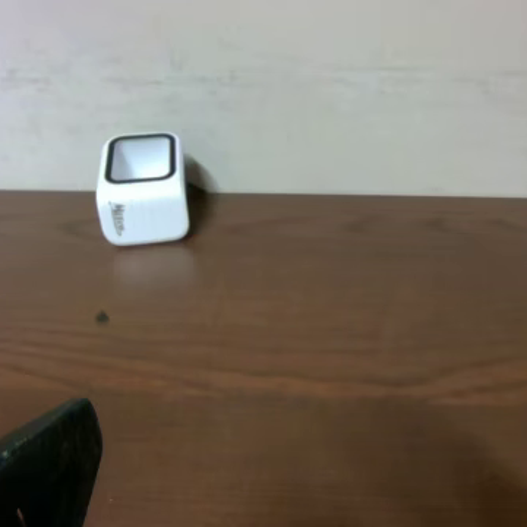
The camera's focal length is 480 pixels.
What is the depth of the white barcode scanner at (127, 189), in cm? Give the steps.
Real span ≈ 8.4 cm
Endpoints: (97, 193), (184, 184)
Span in pixels = sqrt((184 - 97)^2 + (193 - 184)^2) = 87 px
Depth = focal length * real span / span in pixels = 480 * 8.4 / 87 = 46.3 cm
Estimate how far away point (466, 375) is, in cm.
33.3
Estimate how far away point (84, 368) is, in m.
0.34
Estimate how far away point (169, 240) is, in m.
0.49
